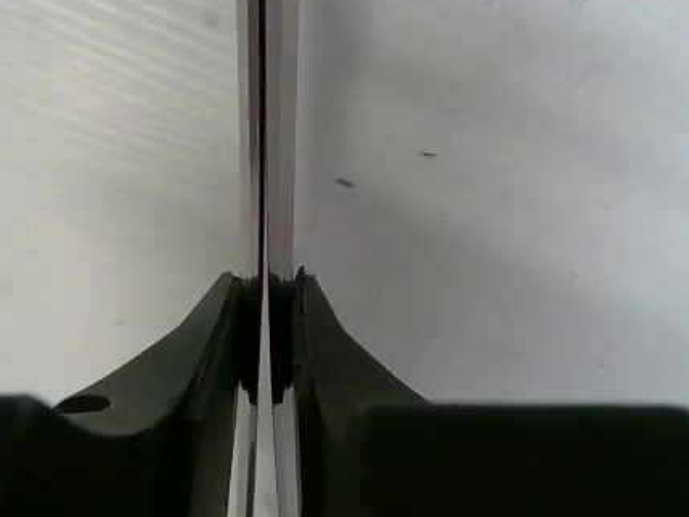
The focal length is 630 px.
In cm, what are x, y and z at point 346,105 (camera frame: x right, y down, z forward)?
(0.0, -3.7, 14.9)

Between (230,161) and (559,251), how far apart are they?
8.9cm

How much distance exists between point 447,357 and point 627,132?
0.253 ft

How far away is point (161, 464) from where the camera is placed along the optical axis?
0.059 metres

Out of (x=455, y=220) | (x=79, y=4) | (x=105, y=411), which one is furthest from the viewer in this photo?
(x=455, y=220)

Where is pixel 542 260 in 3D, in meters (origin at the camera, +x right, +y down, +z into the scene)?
(0.052, 0.000, 0.172)

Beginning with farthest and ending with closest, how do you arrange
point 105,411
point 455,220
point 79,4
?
point 455,220 → point 79,4 → point 105,411

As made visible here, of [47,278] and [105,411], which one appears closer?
[105,411]

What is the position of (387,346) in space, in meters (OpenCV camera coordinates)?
(0.012, 0.025, 0.183)

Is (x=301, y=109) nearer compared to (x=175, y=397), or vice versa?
(x=175, y=397)

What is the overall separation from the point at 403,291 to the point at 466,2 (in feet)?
0.249

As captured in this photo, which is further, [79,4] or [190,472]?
[79,4]

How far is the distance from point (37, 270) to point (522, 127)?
0.133m

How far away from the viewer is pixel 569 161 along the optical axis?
15.8cm

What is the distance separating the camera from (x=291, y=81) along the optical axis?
0.145 m

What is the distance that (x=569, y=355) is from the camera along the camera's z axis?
0.615 feet

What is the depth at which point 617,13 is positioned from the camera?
14.2cm

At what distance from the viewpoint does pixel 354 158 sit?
155mm

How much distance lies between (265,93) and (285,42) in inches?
0.51

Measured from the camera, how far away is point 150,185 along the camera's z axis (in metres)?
0.156

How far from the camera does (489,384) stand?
0.191 m

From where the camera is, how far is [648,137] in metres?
0.156
